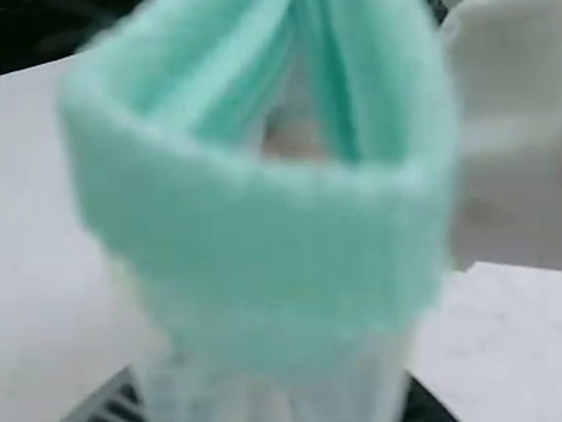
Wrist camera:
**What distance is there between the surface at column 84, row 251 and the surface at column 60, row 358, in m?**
0.063 metres

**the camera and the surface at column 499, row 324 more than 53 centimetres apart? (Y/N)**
N

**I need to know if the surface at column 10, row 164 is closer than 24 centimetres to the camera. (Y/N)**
N

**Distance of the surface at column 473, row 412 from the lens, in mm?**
251 millimetres

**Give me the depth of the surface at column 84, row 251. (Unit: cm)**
33.7 centimetres

